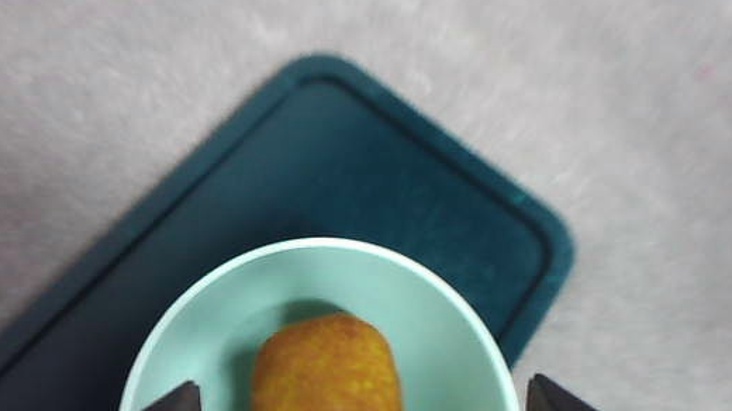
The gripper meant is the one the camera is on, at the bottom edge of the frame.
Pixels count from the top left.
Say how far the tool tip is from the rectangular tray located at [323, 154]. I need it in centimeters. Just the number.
18.5
